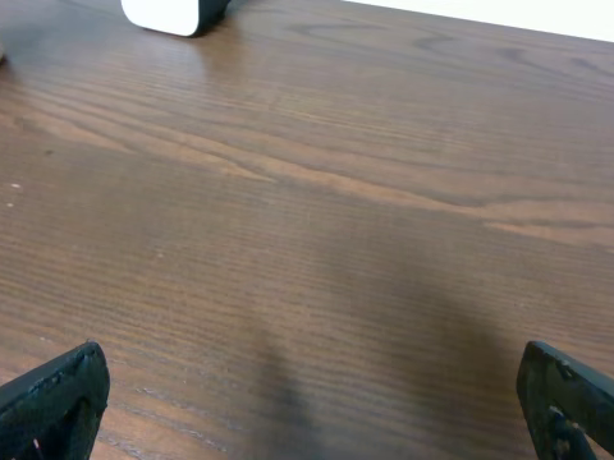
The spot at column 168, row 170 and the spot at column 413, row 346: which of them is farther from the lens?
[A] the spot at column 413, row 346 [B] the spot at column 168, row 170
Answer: [B] the spot at column 168, row 170
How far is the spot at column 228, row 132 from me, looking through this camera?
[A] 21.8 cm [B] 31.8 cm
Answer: [B] 31.8 cm
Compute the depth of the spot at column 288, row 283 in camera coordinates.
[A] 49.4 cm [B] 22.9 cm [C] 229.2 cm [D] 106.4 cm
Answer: [B] 22.9 cm
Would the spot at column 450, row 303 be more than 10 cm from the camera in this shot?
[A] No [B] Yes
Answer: [B] Yes
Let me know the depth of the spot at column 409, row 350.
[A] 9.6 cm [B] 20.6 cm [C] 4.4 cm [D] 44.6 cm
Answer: [B] 20.6 cm
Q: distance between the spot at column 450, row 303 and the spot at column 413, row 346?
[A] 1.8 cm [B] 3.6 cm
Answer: [B] 3.6 cm
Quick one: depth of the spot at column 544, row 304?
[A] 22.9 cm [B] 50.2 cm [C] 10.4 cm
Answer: [A] 22.9 cm
